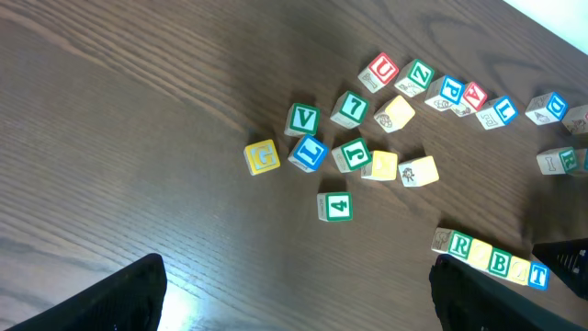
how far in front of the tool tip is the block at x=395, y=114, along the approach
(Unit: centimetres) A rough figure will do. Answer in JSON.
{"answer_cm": 27}
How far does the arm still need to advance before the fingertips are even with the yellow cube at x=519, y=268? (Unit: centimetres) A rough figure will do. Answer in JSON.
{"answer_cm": 21}
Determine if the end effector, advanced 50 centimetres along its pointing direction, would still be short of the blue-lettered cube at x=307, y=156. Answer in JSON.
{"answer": false}
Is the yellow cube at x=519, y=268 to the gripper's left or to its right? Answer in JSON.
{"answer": "right"}
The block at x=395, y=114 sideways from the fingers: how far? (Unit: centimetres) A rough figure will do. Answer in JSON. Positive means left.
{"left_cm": -12}
